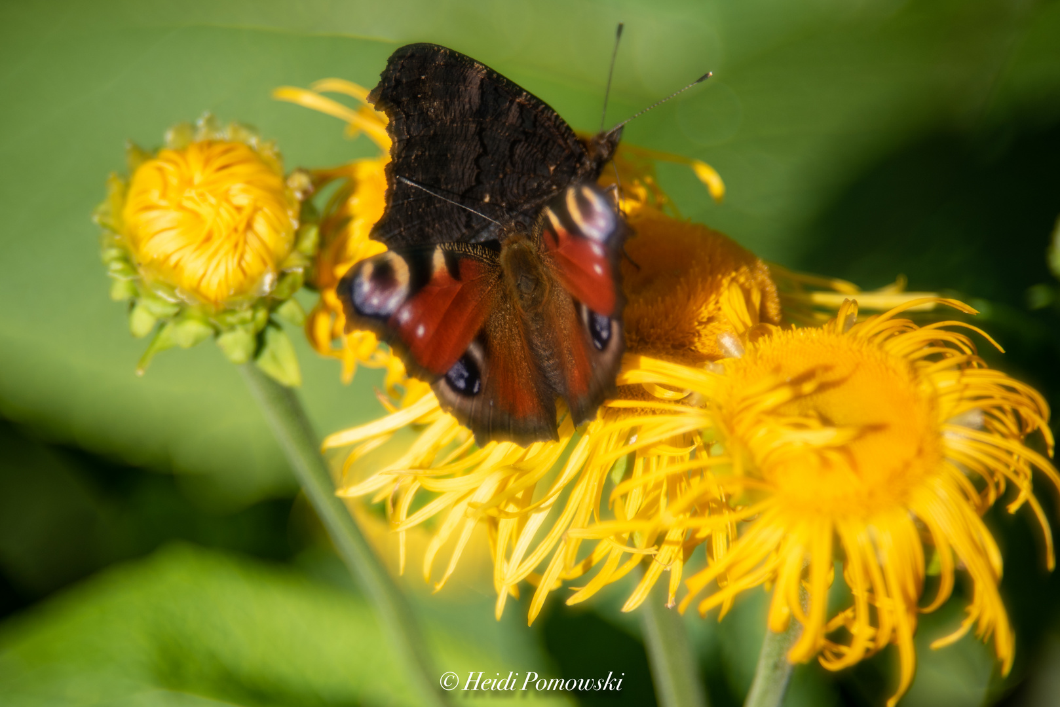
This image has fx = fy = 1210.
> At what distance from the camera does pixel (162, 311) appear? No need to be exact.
5 inches.
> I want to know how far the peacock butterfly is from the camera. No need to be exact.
5 inches.
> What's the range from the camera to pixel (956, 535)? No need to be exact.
4 inches.
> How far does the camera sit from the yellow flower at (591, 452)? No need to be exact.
5 inches.
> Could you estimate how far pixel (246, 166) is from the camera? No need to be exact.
6 inches.
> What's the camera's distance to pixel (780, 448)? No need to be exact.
4 inches.
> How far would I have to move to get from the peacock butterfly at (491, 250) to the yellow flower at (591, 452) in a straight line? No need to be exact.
1 inch.
